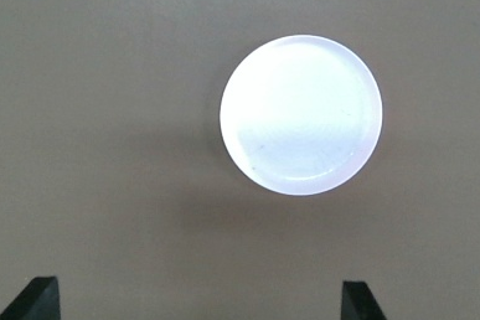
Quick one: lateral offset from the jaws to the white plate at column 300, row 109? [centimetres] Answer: 8.9 cm to the right, approximately.
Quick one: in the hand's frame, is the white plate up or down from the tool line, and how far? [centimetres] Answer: Looks like 2.2 cm up.
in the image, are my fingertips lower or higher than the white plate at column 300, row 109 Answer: In the image, the fingertips appear lower than the white plate at column 300, row 109.
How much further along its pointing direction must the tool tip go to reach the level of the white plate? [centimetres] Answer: 39.9 cm along the approach axis.
